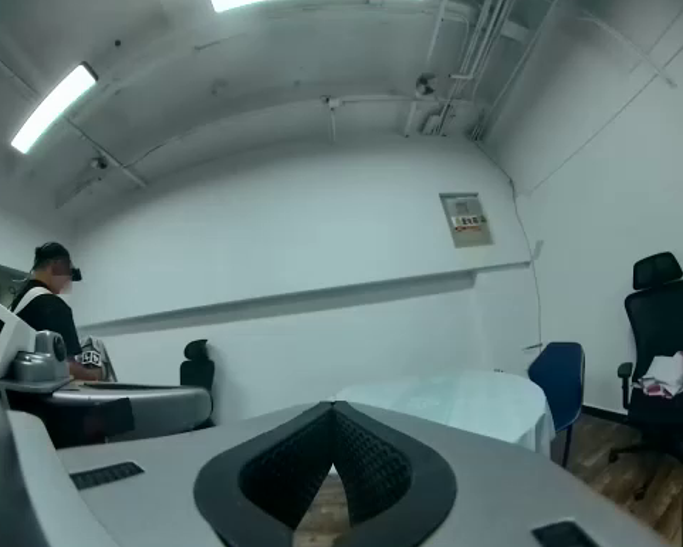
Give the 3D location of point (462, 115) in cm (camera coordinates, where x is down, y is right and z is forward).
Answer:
(-161.4, 120.0, 176.7)

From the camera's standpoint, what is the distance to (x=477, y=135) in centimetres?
194.7

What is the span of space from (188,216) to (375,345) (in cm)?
202.3

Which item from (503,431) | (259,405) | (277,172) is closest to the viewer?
(503,431)

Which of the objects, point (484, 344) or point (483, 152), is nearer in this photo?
point (484, 344)

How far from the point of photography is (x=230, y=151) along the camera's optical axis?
72.47 inches

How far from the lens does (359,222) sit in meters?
1.70

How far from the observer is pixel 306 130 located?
1.82 meters

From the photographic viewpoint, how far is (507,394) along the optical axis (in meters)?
0.66

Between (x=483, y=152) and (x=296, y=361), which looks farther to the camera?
(x=483, y=152)

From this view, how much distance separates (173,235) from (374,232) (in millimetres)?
1795

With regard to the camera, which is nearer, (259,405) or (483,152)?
(259,405)

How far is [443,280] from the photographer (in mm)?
1750

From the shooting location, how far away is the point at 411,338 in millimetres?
1618

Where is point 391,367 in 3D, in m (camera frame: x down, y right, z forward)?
(0.731, 0.393, 1.557)

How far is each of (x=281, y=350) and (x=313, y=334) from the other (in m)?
0.28

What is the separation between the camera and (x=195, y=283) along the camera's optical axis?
156.9 cm

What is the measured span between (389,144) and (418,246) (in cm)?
108.7

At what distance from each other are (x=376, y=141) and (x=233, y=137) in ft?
4.40

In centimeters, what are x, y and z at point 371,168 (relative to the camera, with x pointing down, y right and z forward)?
(-94.9, 26.6, 184.2)

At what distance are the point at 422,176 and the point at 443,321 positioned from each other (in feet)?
4.27

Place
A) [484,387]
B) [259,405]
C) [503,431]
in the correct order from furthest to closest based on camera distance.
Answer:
[259,405] > [484,387] > [503,431]

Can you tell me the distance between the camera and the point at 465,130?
1945 millimetres
